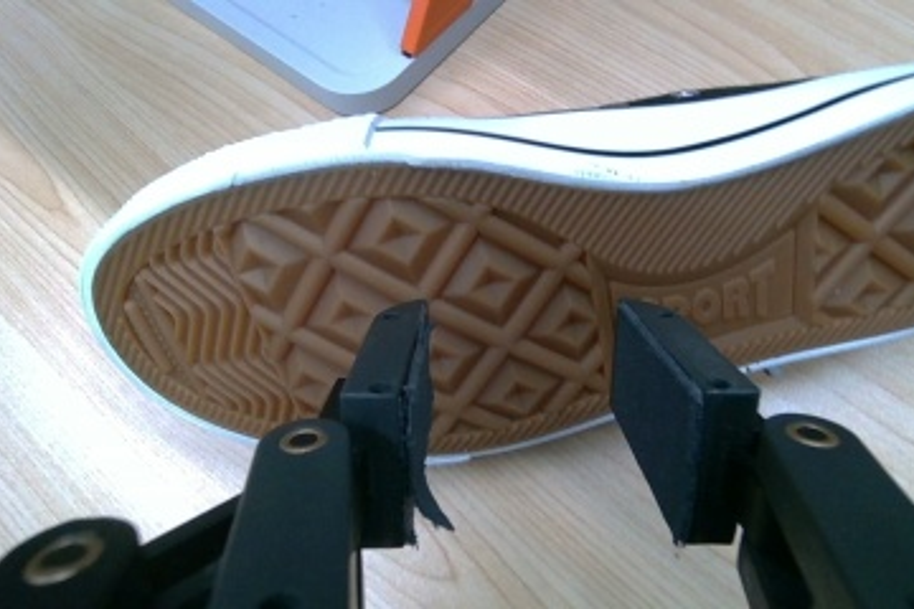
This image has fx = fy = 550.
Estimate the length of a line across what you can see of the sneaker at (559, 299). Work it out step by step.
True span ~ 8.3 cm
Edge pixels: (542, 115), (572, 430)
Span in the image = sqrt((572 - 542)**2 + (430 - 115)**2) = 316 px
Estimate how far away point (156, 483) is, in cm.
16.9
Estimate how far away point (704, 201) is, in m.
0.124
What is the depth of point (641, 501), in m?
0.164
